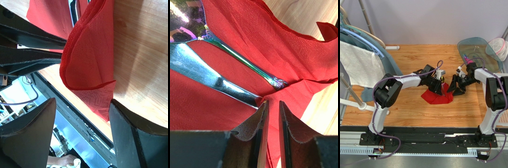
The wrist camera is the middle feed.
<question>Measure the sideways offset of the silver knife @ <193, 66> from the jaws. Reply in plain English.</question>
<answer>Relative to the jaws, the side-to-side position of the silver knife @ <193, 66> is 5.9 centimetres to the left.</answer>
